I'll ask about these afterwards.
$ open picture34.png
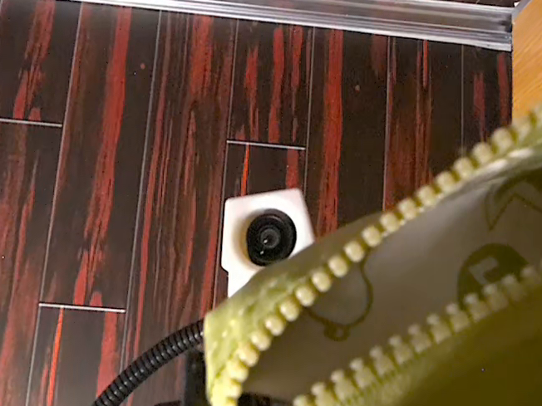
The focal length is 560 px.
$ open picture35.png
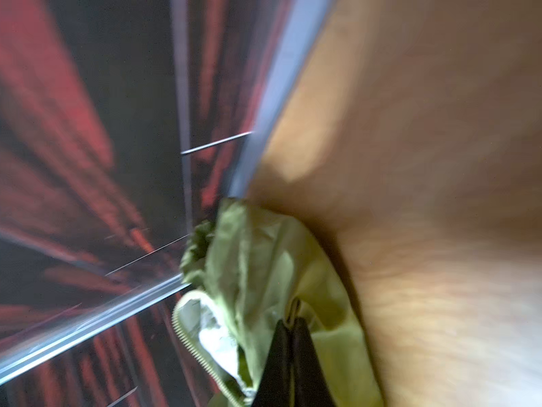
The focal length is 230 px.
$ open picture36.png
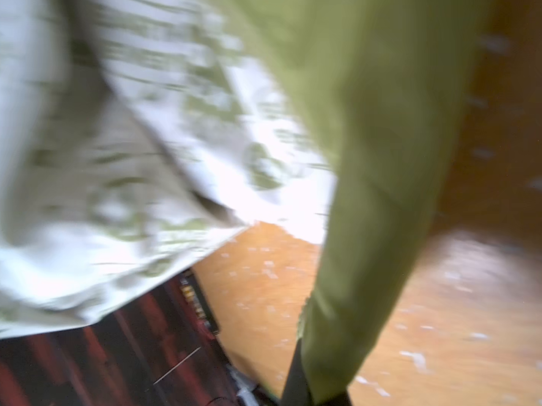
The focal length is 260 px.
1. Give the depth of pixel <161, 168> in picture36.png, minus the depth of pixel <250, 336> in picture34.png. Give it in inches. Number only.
2.1
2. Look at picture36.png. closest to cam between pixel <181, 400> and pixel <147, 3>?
pixel <147, 3>
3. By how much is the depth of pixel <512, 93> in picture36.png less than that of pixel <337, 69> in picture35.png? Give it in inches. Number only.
1.1
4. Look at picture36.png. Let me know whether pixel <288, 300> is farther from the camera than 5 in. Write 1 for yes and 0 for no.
1
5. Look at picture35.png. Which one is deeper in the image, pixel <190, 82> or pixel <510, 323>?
pixel <190, 82>
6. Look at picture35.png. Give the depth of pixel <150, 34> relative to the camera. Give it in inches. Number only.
3.9
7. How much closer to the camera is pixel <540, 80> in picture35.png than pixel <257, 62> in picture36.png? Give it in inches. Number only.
2.8
